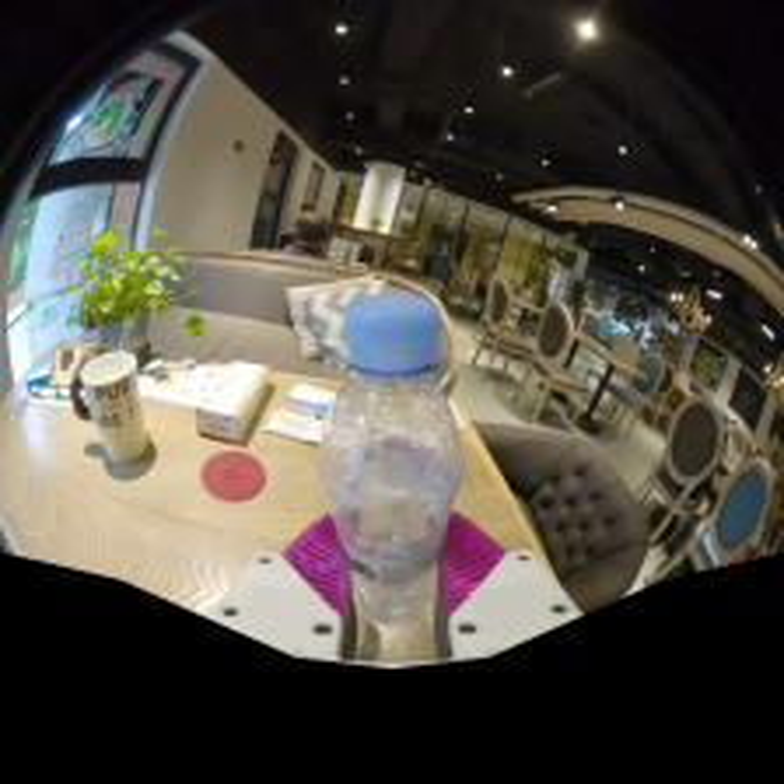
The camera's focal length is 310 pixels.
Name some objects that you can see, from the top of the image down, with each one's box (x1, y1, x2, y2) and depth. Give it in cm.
patterned cushion: [326, 234, 364, 262], 315.7 cm
grey sofa: [150, 248, 458, 388], 133.3 cm
patterned cushion: [287, 276, 378, 360], 129.3 cm
patterned cushion: [304, 280, 385, 371], 120.7 cm
green potted plant: [570, 280, 588, 326], 523.4 cm
blue chair: [606, 354, 665, 434], 247.1 cm
white cardboard box: [196, 360, 270, 444], 41.0 cm
white cardboard box: [284, 382, 336, 420], 50.8 cm
grey tufted armchair: [476, 424, 651, 612], 61.2 cm
red round coaster: [203, 452, 266, 500], 34.5 cm

